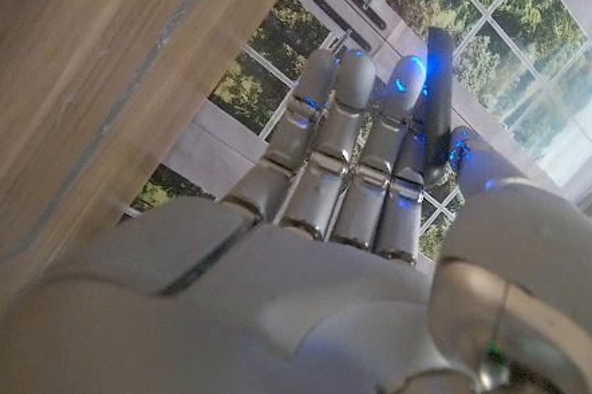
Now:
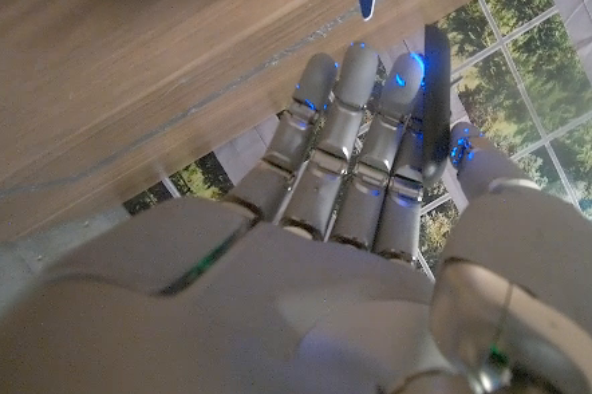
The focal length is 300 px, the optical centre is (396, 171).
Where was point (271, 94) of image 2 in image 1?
[188, 76]
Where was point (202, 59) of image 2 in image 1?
[75, 66]
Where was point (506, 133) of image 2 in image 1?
[447, 23]
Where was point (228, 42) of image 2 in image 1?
[92, 34]
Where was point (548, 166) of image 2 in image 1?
[496, 41]
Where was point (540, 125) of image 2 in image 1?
[477, 1]
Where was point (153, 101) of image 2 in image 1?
[49, 134]
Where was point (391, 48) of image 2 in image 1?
out of view
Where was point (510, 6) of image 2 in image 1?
out of view
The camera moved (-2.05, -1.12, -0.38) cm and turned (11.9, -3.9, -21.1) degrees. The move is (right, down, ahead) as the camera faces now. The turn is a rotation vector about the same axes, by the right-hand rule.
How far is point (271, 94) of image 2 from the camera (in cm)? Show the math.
In image 1: (188, 76)
Lens distortion: small, but non-square pixels can throw off triangulation
Depth by eye: about 43.2 cm
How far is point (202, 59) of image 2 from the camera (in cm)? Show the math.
In image 1: (75, 66)
Lens distortion: small, but non-square pixels can throw off triangulation
Depth by eye: about 24.1 cm
